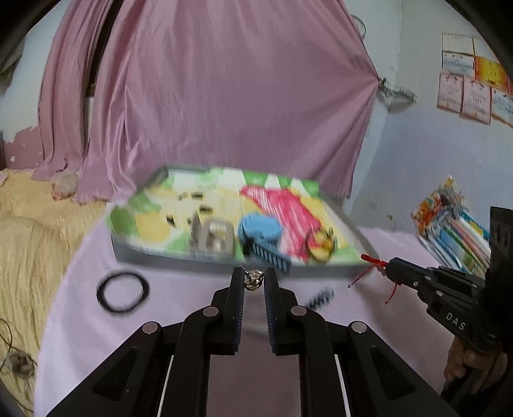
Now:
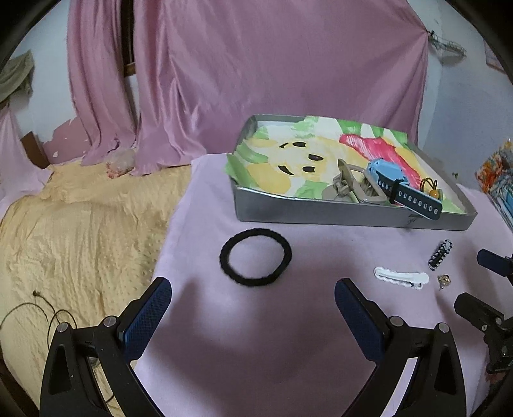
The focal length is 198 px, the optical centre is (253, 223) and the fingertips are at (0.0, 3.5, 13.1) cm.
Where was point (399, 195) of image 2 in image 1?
[255, 250]
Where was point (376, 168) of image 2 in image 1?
[244, 224]
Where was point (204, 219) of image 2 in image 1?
[95, 257]
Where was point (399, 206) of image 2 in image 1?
[249, 261]
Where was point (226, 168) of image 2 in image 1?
[109, 219]
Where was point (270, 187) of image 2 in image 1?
[148, 237]
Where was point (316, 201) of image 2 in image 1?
[162, 256]
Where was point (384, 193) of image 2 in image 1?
[242, 247]
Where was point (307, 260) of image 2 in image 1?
[159, 302]
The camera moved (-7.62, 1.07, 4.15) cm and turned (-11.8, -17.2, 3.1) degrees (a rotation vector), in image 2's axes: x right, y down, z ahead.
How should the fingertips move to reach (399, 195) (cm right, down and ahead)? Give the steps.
In image 1: (255, 250)
Lens distortion: too large to triangulate
Depth ~ 14.5 cm
Right of the camera ~ 13.5 cm
Down from the camera ~ -2.6 cm
From the fingertips = (right, down, depth) - fingertips = (13.5, -2.6, 14.5) - (0.0, 3.5, 13.1) = (13.5, -6.1, 1.4) cm
Would the fingertips close on that exact spot? no
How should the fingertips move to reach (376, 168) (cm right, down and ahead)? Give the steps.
In image 1: (244, 224)
Lens distortion: too large to triangulate
Depth ~ 18.6 cm
Right of the camera ~ 14.0 cm
Down from the camera ~ -6.3 cm
From the fingertips = (right, down, depth) - fingertips = (14.0, -6.3, 18.6) - (0.0, 3.5, 13.1) = (14.0, -9.8, 5.5) cm
Would the fingertips close on that exact spot? no
